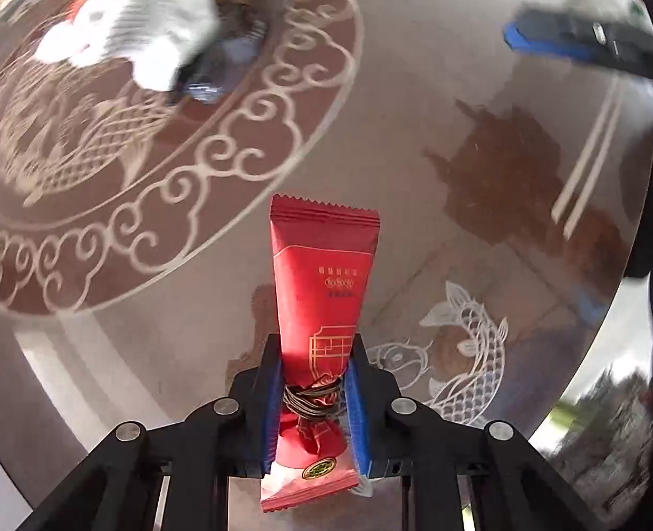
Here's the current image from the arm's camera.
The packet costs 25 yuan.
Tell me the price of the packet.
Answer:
25 yuan
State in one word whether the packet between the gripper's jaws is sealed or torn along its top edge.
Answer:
Sealed
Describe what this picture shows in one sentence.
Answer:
A black gripper with blue pads holds a red packet with a dark cord around it over a shiny, patterned brown tabletop.
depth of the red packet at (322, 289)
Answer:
10.4 centimeters
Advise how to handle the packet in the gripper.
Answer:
Grip it gently around the middle so the wrapper doesn't tear or get crushed.
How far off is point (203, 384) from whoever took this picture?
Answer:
13.1 centimeters
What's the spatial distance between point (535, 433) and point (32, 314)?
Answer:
29.3 centimeters
